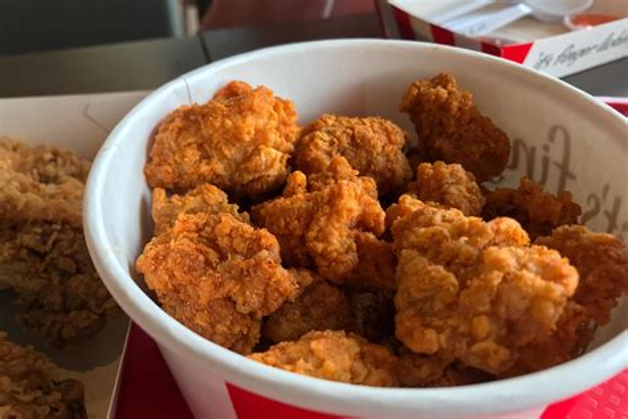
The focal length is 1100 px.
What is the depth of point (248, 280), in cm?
32.5
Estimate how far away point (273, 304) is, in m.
0.324
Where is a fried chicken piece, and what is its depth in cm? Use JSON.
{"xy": [474, 288], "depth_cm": 29.7}
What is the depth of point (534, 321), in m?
0.292
